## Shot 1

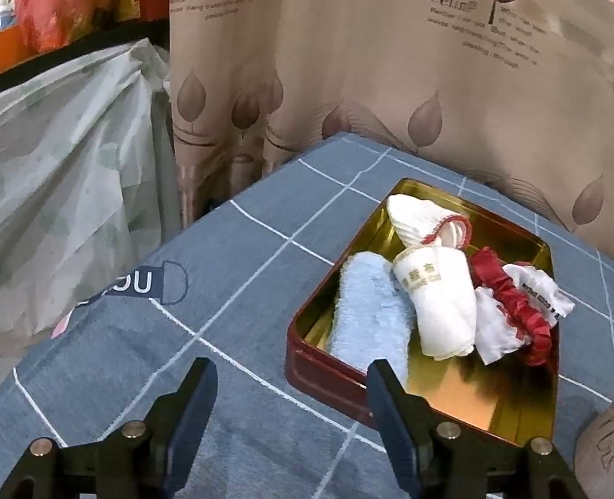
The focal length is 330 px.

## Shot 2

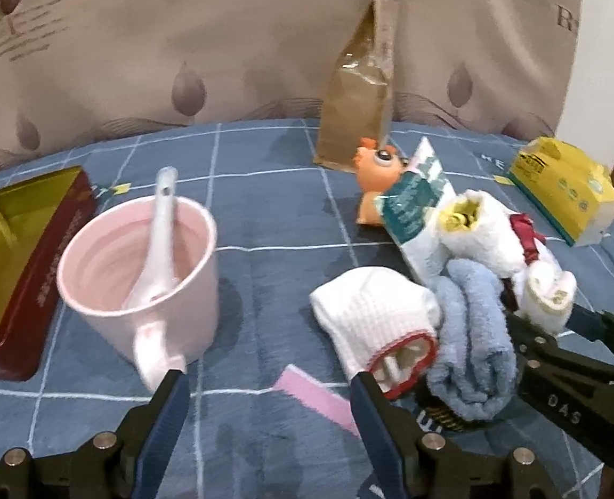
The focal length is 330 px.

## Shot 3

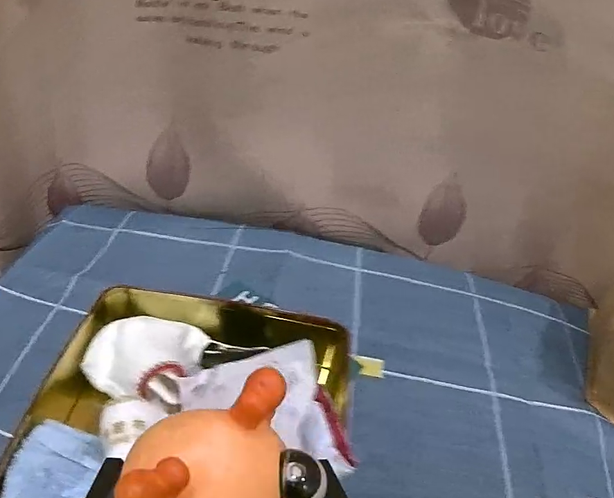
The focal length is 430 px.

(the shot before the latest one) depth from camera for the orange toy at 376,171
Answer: 264 mm
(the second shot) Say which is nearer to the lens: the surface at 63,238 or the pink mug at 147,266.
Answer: The pink mug at 147,266
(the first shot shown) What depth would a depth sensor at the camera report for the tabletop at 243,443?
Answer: 166 mm
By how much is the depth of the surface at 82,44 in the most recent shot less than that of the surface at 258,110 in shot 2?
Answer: 126 mm
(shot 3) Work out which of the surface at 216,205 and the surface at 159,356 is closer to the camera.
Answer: The surface at 159,356
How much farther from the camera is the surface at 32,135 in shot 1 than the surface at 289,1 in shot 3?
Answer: 81 mm
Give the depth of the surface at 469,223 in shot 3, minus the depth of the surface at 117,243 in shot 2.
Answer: 240 mm
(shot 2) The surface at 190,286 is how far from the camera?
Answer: 147 mm
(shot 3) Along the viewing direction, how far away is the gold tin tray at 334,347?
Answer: 279 mm
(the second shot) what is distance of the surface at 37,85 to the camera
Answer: 326 mm
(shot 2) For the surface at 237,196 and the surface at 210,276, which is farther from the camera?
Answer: The surface at 237,196
